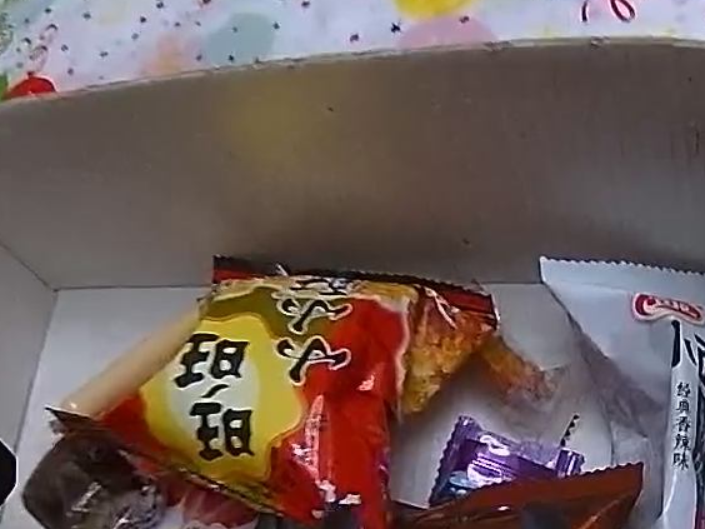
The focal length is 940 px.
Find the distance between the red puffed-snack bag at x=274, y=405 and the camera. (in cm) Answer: The camera is 23.1 cm from the red puffed-snack bag at x=274, y=405.
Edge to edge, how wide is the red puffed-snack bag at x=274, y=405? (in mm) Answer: 68 mm, roughly.
